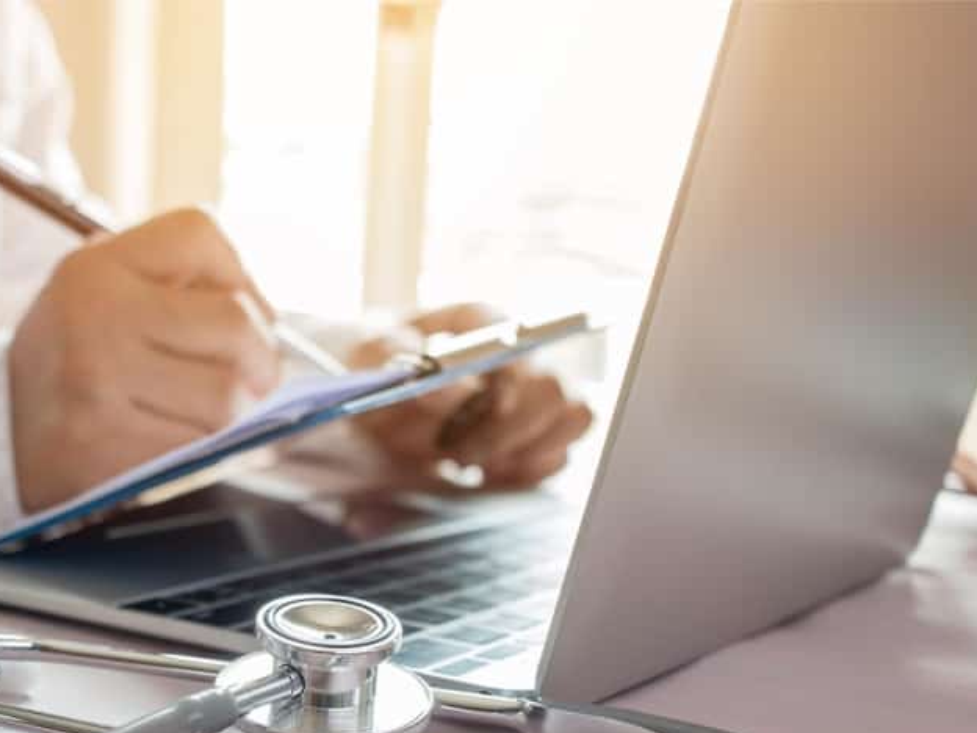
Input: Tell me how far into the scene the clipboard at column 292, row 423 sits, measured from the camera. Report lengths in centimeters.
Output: 58.5 cm
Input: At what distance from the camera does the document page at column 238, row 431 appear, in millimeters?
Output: 577 mm
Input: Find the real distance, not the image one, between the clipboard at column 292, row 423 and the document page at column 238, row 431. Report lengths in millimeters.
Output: 21 mm
